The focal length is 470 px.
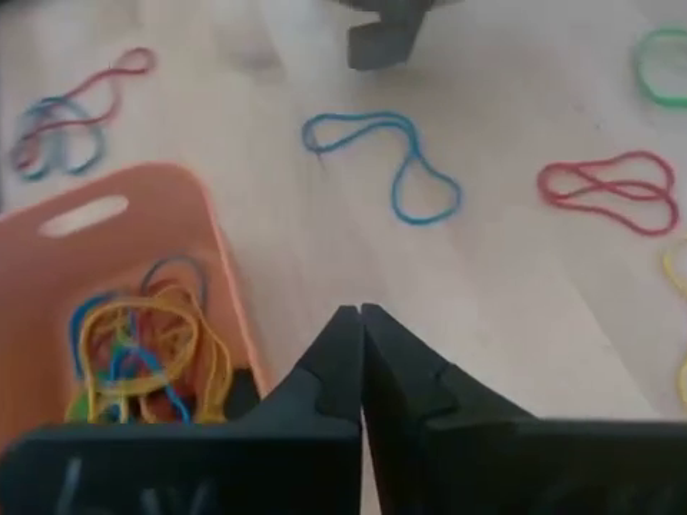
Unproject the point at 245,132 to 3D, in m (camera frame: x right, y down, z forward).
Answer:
(-0.069, -0.088, 0.325)

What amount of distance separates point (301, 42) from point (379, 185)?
0.141 metres

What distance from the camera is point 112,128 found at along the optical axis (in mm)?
340

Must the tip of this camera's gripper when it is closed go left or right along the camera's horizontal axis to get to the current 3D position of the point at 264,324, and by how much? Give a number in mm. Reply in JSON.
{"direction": "left", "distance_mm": 50}

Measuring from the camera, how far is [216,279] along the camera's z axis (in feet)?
0.918

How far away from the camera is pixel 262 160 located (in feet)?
1.027

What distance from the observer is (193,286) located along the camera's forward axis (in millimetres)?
279

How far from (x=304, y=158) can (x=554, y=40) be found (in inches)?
7.45

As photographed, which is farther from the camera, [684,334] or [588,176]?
[588,176]

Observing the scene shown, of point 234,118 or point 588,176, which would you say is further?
point 234,118

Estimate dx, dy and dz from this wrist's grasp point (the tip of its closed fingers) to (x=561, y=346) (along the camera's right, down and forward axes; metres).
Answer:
(0.109, 0.027, 0.138)

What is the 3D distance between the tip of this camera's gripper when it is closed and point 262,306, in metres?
0.172

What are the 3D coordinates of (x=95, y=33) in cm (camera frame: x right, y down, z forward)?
(-21.2, -19.1, 38.2)

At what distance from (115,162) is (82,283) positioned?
10.0 centimetres

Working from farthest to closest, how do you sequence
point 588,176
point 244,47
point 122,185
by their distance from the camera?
point 244,47
point 588,176
point 122,185

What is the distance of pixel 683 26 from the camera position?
0.319 meters

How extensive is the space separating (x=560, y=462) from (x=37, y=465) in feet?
0.129

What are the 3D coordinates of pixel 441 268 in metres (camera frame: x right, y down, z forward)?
(0.055, 0.006, 0.271)

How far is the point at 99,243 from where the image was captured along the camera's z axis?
0.843 feet

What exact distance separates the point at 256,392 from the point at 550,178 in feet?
0.689

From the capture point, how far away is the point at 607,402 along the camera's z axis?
23.6 centimetres

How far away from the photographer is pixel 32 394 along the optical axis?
238mm

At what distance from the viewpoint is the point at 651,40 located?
317 mm

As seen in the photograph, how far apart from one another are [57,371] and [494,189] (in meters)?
0.279

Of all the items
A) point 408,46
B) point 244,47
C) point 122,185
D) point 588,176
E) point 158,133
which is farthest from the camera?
point 244,47

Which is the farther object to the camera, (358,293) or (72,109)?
(72,109)

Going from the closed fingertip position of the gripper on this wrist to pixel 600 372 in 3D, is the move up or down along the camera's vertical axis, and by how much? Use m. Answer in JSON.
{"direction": "down", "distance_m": 0.039}
